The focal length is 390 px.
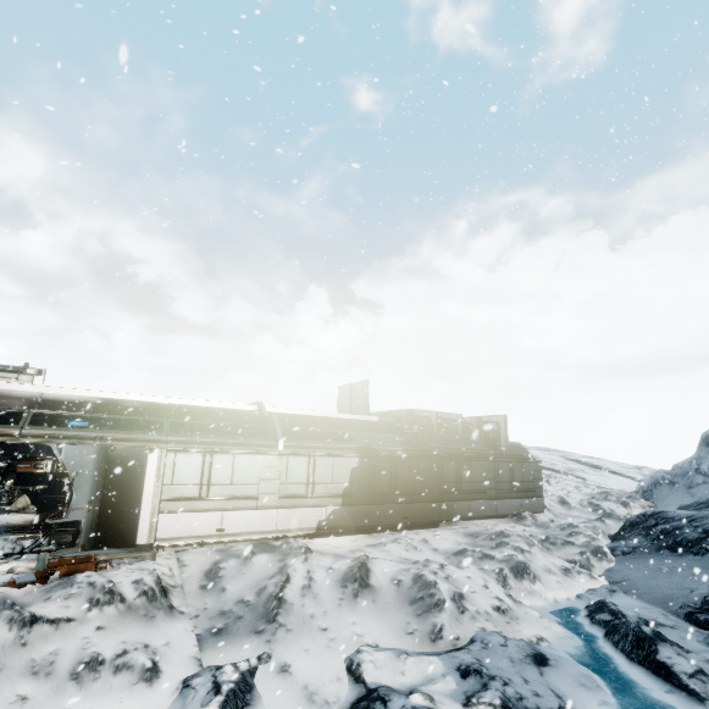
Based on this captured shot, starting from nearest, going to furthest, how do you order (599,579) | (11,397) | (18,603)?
(18,603) → (11,397) → (599,579)

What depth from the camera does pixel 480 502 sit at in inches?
693

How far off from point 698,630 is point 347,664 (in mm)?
8778

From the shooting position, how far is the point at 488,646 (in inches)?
305

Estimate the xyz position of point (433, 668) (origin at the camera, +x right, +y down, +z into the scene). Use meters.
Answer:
(1.46, 5.87, 7.03)

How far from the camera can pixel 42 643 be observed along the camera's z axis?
6218 mm

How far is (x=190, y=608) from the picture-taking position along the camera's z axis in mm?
8362

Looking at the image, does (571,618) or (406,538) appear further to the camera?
(406,538)

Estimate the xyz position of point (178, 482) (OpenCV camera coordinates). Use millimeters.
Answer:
(-5271, 3924, 11389)

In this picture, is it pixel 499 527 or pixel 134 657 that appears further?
pixel 499 527

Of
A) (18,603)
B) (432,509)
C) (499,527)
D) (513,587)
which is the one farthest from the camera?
(499,527)

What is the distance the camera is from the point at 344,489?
14.2 meters

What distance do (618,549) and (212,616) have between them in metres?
15.2

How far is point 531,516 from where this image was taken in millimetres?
18742

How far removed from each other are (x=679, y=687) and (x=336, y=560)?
730 cm

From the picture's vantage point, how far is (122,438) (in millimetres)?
11268

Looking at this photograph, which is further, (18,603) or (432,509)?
(432,509)

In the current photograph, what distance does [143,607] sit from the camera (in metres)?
7.60

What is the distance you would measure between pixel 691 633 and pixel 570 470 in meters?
34.7

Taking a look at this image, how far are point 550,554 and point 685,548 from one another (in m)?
4.85

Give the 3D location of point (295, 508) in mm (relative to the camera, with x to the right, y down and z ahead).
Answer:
(-2023, 5369, 13096)

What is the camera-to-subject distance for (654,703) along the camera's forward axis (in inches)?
272

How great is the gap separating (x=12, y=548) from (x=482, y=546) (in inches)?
556
